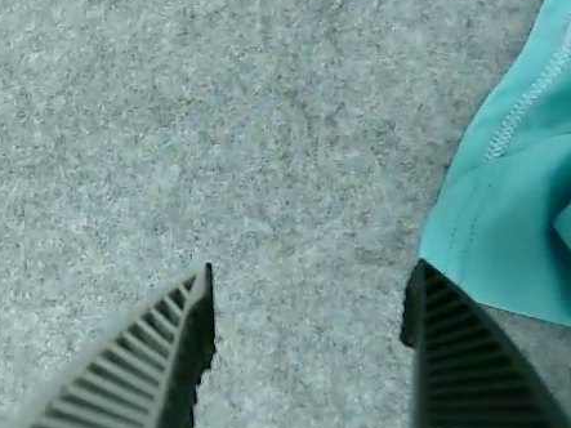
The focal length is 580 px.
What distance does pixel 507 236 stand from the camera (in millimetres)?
200

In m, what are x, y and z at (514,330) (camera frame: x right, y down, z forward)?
(0.083, 0.042, 0.217)

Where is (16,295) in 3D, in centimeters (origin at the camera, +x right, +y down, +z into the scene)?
(-12.8, 3.9, 27.3)

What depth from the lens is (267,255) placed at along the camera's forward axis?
0.801ft

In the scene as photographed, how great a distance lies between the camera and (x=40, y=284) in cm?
27.0

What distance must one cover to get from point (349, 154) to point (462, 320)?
0.456ft

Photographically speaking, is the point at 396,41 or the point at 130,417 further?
the point at 396,41

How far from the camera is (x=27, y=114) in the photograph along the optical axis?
285 millimetres

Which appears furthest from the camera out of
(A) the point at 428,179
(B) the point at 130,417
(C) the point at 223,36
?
(C) the point at 223,36

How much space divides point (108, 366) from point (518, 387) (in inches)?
2.52

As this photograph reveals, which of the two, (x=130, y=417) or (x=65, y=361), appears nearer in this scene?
(x=130, y=417)

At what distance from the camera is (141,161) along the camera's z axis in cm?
26.5

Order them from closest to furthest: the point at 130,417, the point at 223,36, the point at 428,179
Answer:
the point at 130,417, the point at 428,179, the point at 223,36

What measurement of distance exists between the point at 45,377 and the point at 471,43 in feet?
0.766

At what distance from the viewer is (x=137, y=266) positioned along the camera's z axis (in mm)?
259

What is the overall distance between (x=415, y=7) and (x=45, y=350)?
0.222 metres

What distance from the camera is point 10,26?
0.970 feet

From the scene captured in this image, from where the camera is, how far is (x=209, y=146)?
0.258 meters

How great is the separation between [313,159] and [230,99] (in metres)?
0.048

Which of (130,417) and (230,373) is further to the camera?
(230,373)

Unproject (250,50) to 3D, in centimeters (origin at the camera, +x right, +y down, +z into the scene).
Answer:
(-1.6, -7.3, 25.9)

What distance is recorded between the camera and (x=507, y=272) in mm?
201

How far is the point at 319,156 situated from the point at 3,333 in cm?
17.0
